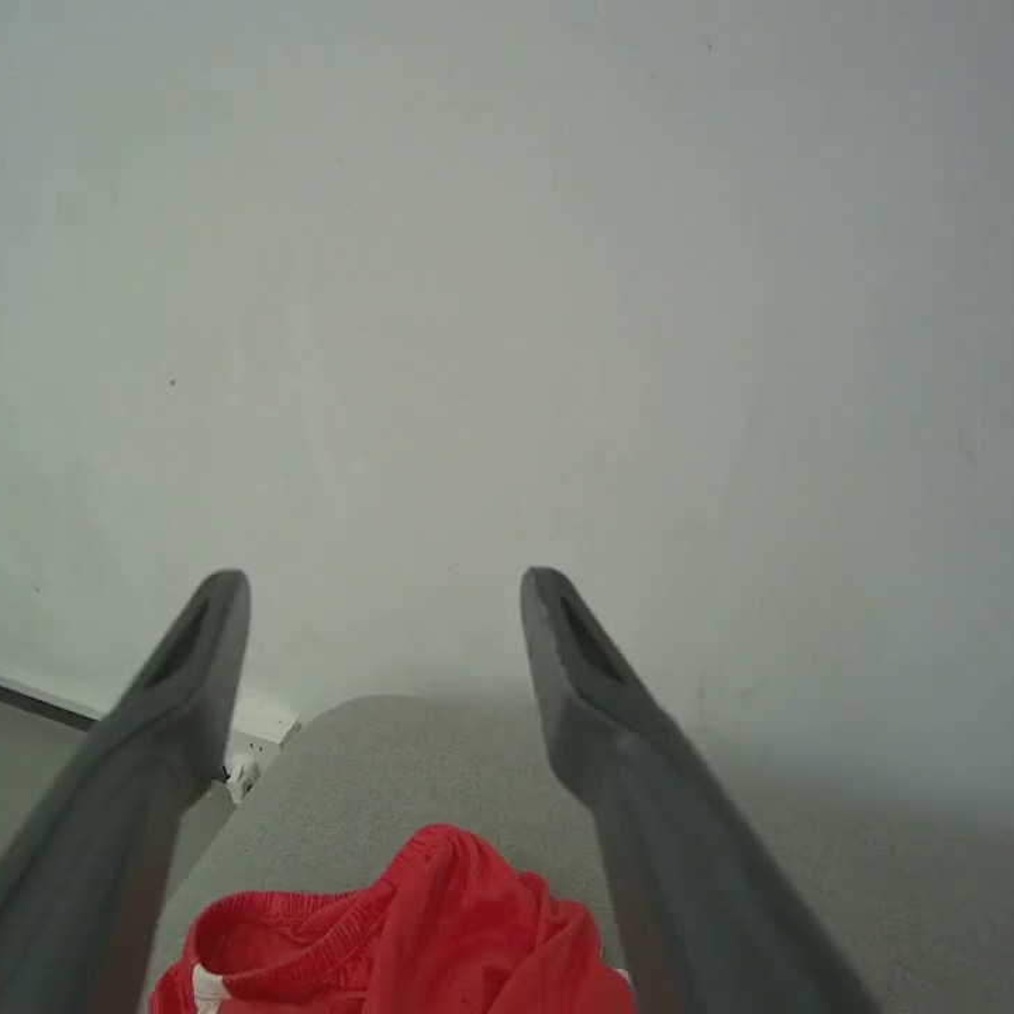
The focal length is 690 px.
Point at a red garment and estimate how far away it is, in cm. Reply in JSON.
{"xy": [416, 937], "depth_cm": 33.9}
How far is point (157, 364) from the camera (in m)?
0.682
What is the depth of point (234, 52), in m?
0.503
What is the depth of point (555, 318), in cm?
50.5
